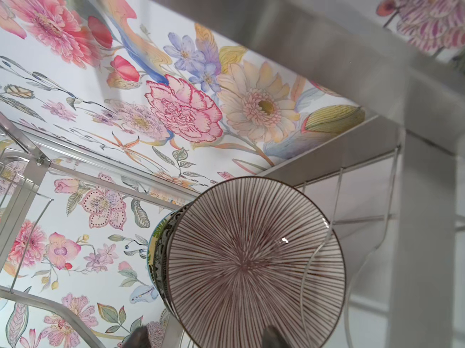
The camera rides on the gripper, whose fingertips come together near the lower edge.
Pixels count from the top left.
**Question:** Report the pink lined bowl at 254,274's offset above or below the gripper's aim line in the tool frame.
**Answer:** down 4.1 centimetres

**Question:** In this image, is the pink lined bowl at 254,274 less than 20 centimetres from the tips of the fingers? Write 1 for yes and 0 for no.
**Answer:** 1

